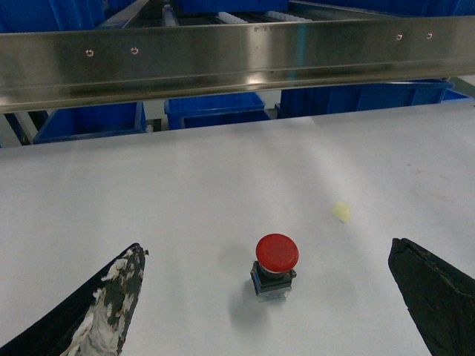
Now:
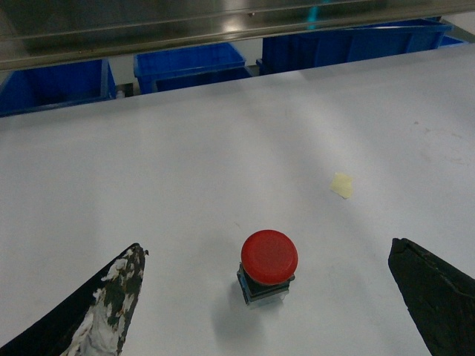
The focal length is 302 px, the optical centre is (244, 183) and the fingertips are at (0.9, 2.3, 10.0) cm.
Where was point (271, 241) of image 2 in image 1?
[279, 241]
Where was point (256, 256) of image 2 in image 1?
[267, 250]
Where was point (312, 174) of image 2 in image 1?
[317, 201]
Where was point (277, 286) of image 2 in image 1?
[282, 280]
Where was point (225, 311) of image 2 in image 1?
[239, 302]
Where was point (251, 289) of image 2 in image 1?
[261, 281]
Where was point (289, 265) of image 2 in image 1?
[292, 259]
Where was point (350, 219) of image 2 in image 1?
[347, 239]
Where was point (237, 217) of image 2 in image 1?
[251, 230]
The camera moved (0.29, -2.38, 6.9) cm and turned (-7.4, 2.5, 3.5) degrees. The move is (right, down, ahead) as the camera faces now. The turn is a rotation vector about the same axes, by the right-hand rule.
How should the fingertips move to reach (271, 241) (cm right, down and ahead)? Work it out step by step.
Same point in image 1: (279, 241)
Lens distortion: small
Without the rotation = (279, 241) rotated by (7.4, -2.5, -3.5) degrees = (267, 199)
Disparity in y = 199 - 241 = -42 px
Pixels from centre = 199 - 183 = 16 px
Depth = (focal length * move down - pixels from centre * move ahead) / disparity = (302 * (-2.38) - 16 * 6.9) / (-42) = (-718.76 - 110.4) / (-42) = -829.16 / (-42) = 19.7 cm
Right of the camera = (x - centre x) * depth / focal length = (271 - 244) * 19.7 / 302 = 1.8 cm
Down from the camera = (y - centre y) * depth / focal length = (241 - 183) * 19.7 / 302 = 3.8 cm
Offset = (right, down, depth) - fingertips = (1.8, 3.8, 19.7) - (0.9, 2.3, 10.0) = (0.9, 1.5, 9.7) cm
If I closed now, would that point be between the fingertips? no
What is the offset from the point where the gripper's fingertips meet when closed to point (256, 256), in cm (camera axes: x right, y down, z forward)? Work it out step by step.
Same point in image 1: (267, 250)
Lens distortion: small
Without the rotation = (267, 250) rotated by (7.4, -2.5, -3.5) degrees = (256, 209)
Disparity in y = 209 - 256 = -47 px
Pixels from centre = 209 - 183 = 26 px
Depth = (focal length * move down - pixels from centre * move ahead) / disparity = (302 * (-2.38) - 26 * 6.9) / (-47) = (-718.76 - 179.4) / (-47) = -898.16 / (-47) = 19.1 cm
Right of the camera = (x - centre x) * depth / focal length = (256 - 244) * 19.1 / 302 = 0.8 cm
Down from the camera = (y - centre y) * depth / focal length = (256 - 183) * 19.1 / 302 = 4.6 cm
Offset = (right, down, depth) - fingertips = (0.8, 4.6, 19.1) - (0.9, 2.3, 10.0) = (-0.1, 2.3, 9.1) cm
If I closed now, would that point be between the fingertips? no
